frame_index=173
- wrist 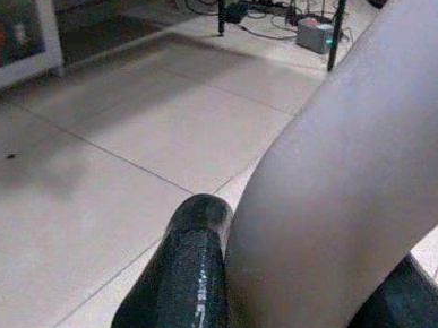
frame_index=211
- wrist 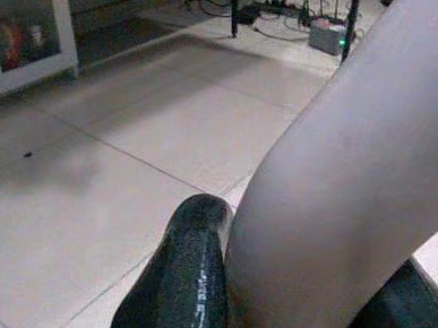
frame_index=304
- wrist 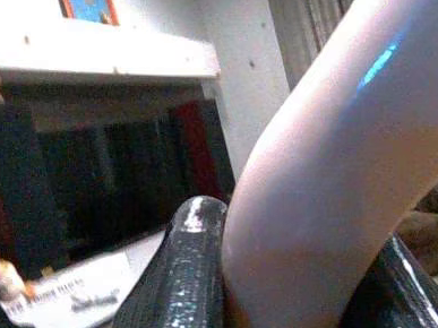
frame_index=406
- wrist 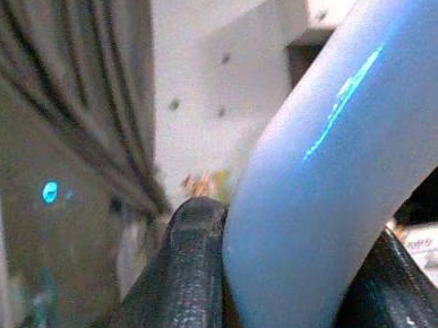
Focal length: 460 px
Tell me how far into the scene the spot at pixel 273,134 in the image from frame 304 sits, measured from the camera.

6.6 centimetres

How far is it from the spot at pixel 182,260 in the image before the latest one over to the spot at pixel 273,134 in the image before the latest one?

2.2 centimetres

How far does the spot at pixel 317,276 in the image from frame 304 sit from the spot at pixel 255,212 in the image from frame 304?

1.2 centimetres

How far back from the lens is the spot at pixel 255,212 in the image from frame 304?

6.4 centimetres

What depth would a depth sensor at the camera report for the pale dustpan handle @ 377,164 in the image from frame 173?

5.4 centimetres

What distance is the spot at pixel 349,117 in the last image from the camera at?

6.2 centimetres

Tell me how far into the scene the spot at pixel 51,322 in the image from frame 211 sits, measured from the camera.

80.2 centimetres

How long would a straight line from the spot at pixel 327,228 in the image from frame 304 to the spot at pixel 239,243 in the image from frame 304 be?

1.3 centimetres

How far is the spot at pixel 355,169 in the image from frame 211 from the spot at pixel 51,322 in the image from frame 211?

85.6 centimetres

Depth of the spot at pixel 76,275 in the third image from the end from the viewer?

87.8 centimetres

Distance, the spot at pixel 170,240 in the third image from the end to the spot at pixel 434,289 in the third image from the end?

3.8 centimetres

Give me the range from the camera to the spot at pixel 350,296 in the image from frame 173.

6.0 centimetres

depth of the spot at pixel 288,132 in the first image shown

6.3 centimetres

